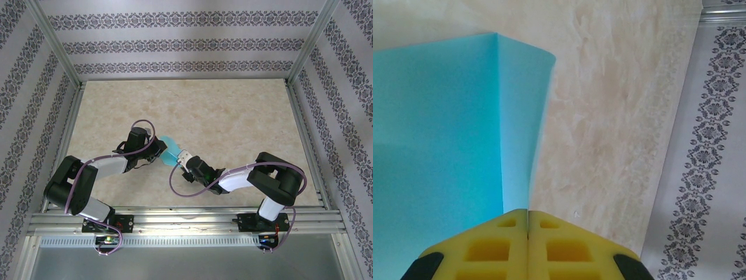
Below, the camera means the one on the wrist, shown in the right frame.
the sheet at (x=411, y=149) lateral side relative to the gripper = left
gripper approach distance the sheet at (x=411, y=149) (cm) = 3.2
